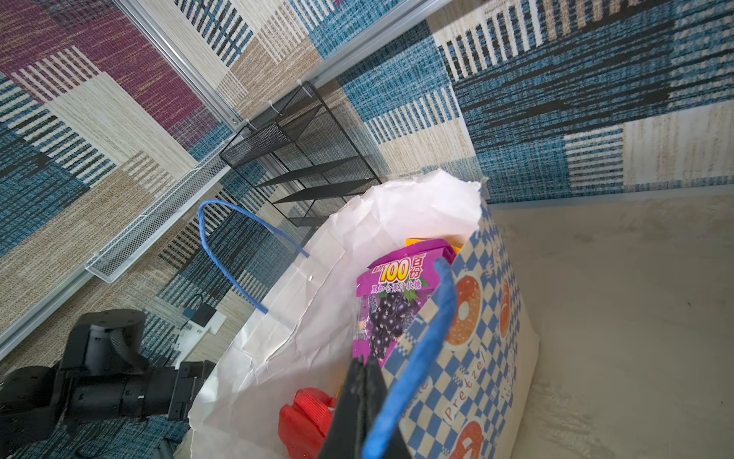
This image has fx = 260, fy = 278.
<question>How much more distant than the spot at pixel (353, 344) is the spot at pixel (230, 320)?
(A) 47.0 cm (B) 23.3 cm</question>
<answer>A</answer>
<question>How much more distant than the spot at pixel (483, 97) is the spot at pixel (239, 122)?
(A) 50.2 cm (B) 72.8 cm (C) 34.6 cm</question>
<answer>C</answer>
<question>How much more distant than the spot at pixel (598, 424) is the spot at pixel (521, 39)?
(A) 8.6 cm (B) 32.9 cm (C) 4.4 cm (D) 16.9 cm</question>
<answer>A</answer>
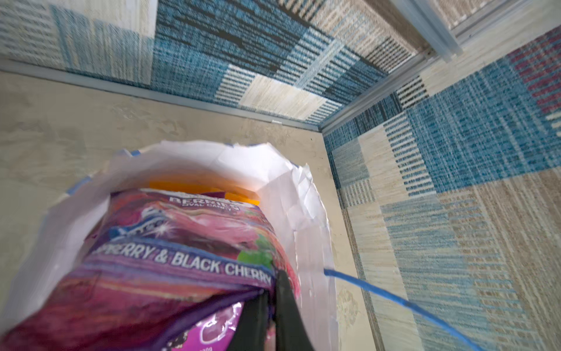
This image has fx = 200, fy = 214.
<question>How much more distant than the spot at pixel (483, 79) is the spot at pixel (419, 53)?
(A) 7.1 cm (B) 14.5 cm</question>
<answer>A</answer>
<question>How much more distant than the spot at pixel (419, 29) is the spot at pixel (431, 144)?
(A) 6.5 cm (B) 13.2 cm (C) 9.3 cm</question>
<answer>B</answer>
